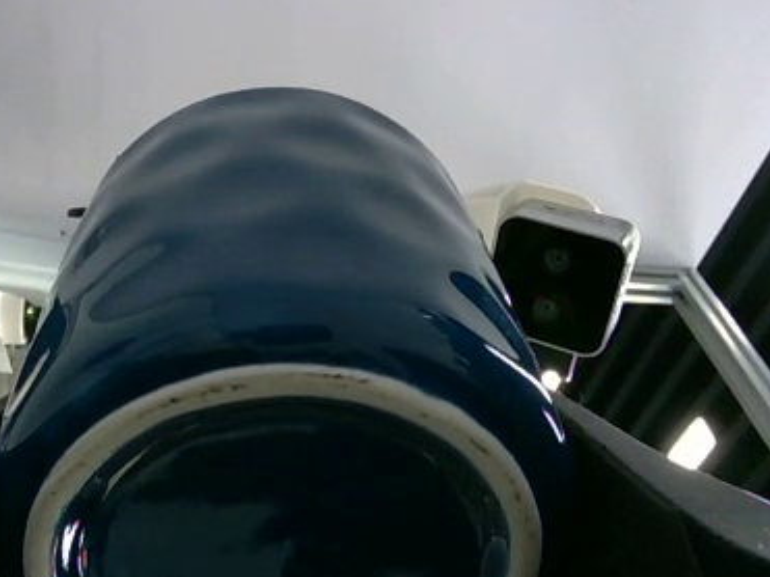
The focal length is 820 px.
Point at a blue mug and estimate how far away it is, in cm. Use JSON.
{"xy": [281, 463], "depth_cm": 10.4}
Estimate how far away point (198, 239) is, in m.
0.113
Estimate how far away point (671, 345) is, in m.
2.876
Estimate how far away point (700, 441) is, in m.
2.745
